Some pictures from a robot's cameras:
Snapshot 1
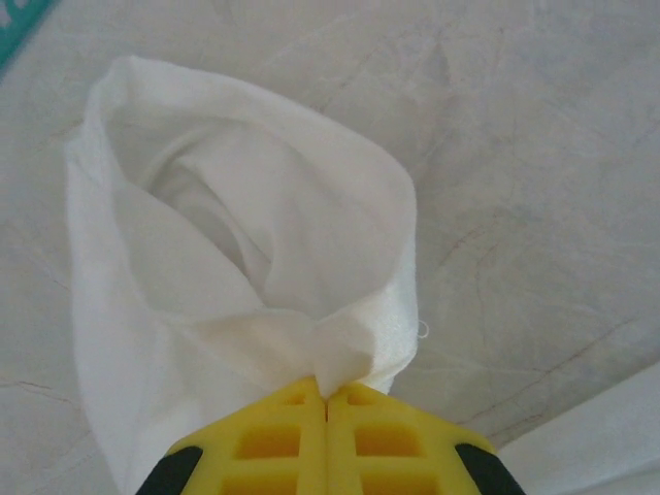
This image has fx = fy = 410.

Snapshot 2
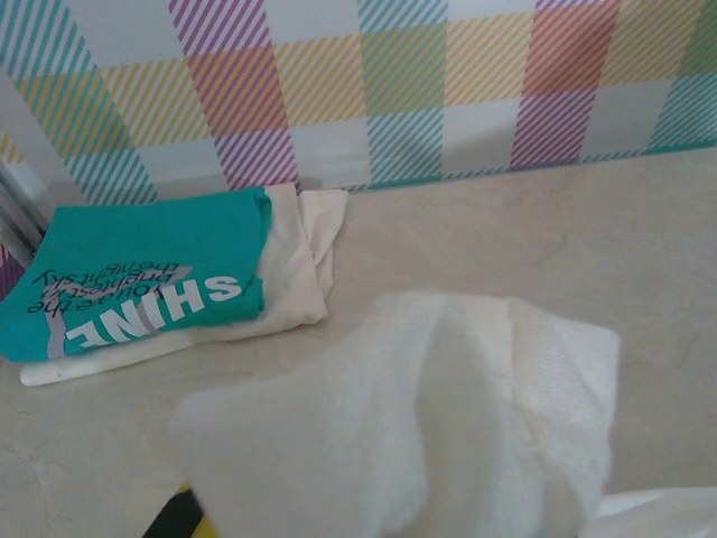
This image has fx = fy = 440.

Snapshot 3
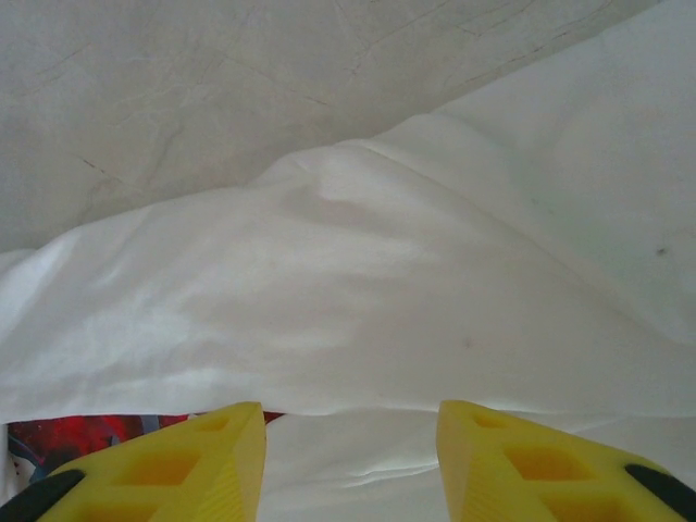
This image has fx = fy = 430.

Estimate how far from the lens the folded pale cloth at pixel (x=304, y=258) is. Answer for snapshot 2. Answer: Somewhere near 42.0 cm.
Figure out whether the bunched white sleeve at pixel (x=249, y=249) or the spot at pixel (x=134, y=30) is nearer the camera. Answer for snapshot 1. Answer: The bunched white sleeve at pixel (x=249, y=249), by the look of it.
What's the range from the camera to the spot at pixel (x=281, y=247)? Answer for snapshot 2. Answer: It's 43.7 cm away.
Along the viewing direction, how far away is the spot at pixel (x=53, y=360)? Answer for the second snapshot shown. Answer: The depth is 35.9 cm.
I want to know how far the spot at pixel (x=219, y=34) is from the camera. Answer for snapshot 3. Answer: It's 18.8 cm away.
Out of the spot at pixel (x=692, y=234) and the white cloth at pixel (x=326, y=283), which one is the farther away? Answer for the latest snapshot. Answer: It would be the white cloth at pixel (x=326, y=283).
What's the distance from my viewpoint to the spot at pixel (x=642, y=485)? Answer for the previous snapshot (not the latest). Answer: I'd estimate 27.0 cm.
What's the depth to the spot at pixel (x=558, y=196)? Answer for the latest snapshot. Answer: Depth: 14.0 cm.
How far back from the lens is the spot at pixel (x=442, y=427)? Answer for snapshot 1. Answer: 6.9 cm.
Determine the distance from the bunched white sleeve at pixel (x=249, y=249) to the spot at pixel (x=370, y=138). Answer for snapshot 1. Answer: Approximately 4.5 cm.
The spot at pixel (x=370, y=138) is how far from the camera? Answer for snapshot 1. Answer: 10.8 cm or so.
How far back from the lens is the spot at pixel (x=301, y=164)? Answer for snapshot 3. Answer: Approximately 17.7 cm.
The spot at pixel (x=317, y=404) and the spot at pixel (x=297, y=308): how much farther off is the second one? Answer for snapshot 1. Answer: The spot at pixel (x=297, y=308) sits 3.2 cm further back.
